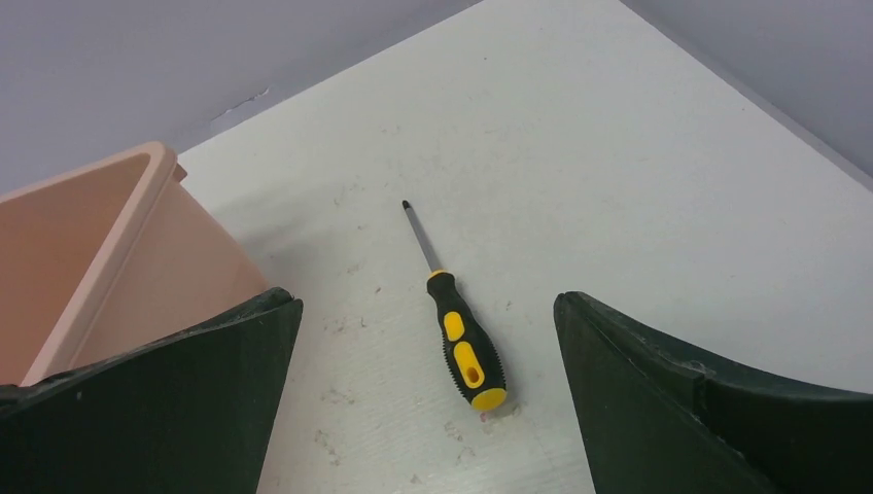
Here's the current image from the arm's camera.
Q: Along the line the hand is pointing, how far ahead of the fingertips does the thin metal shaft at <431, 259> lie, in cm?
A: 12.9 cm.
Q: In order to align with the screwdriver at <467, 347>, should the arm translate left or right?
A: Right.
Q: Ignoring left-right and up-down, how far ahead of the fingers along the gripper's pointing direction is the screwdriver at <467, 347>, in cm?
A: 3.9 cm.
